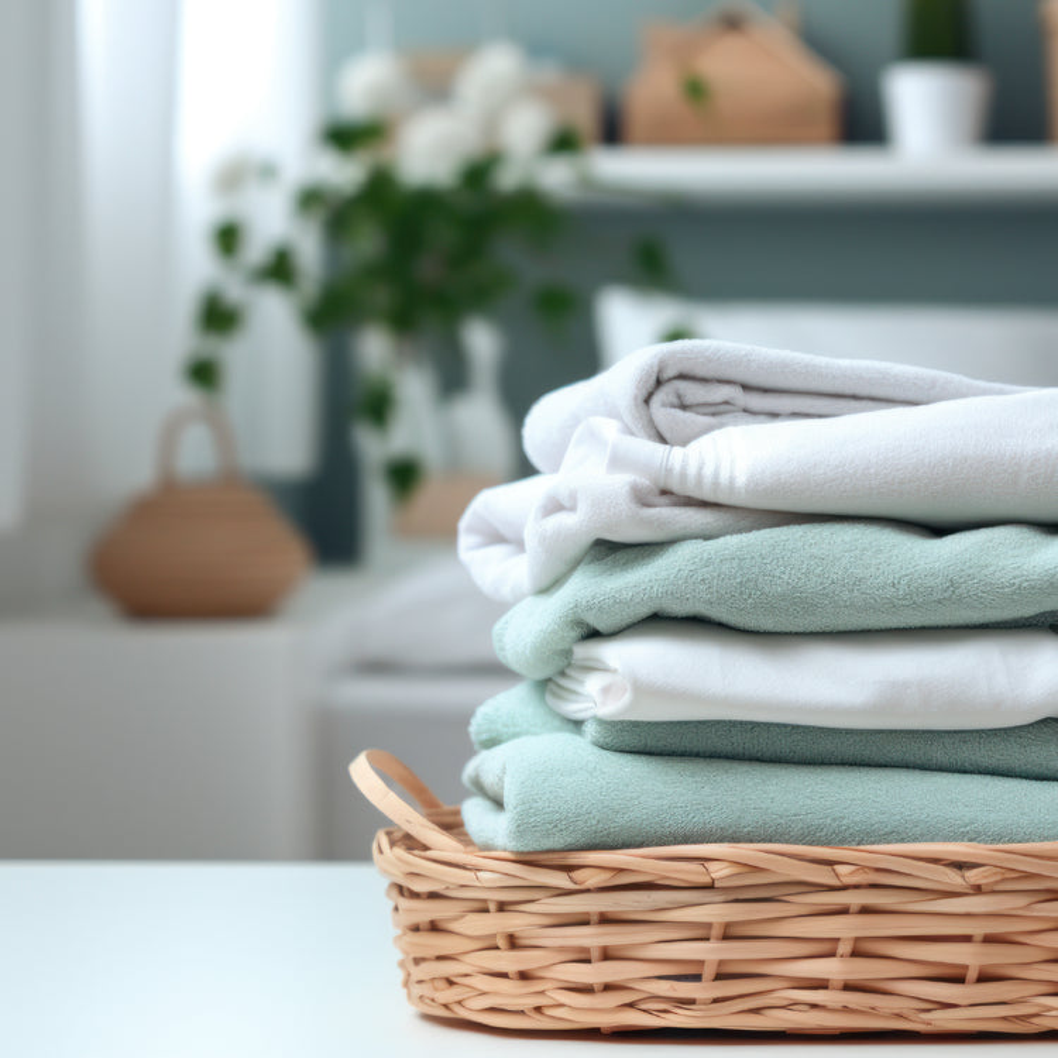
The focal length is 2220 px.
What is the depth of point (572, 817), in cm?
119.9
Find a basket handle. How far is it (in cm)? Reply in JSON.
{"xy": [395, 801], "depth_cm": 123.3}
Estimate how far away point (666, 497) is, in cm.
121.9
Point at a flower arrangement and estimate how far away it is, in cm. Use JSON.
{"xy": [401, 219], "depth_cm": 250.8}
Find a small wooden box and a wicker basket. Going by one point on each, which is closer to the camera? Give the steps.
Small wooden box: at (731, 85), depth ≈ 261.6 cm
Wicker basket: at (199, 540), depth ≈ 204.3 cm
Compare the depths: 204.3 < 261.6
Answer: wicker basket
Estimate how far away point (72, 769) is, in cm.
197.2
